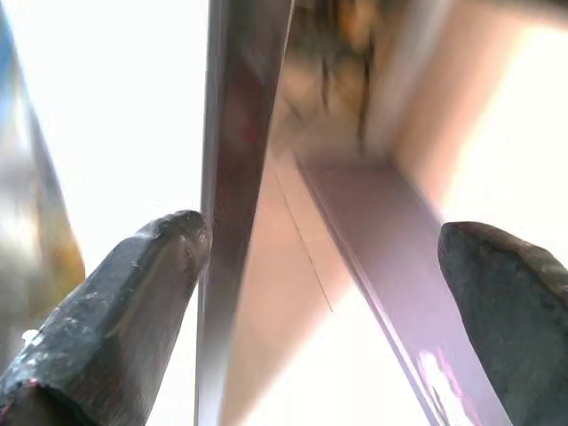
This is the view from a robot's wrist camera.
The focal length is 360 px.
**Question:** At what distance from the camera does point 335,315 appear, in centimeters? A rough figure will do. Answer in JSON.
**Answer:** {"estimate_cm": 89}

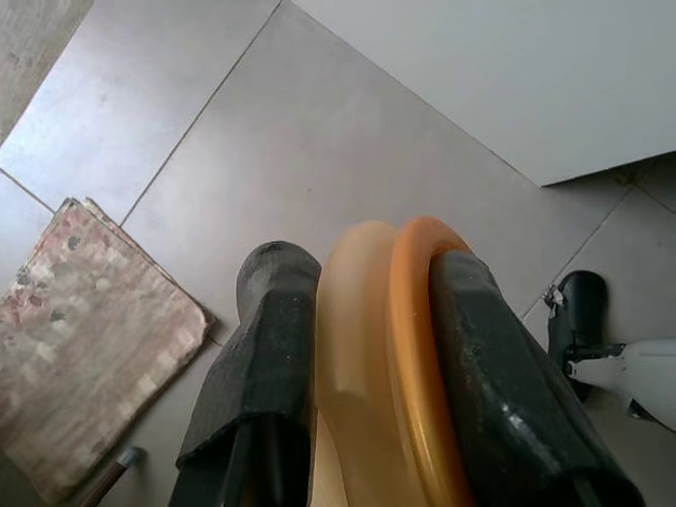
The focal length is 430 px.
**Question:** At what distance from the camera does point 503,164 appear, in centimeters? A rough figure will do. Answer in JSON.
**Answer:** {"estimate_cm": 64}

